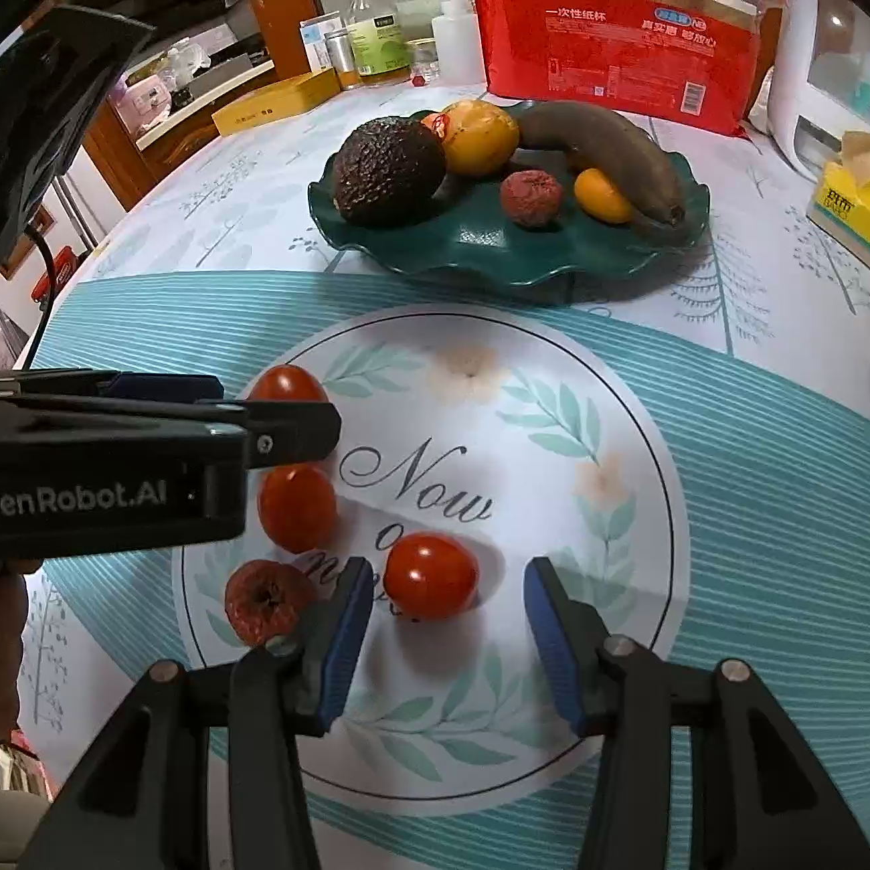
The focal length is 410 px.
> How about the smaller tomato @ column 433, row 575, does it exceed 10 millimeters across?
Yes.
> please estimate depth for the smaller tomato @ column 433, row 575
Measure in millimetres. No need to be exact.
111
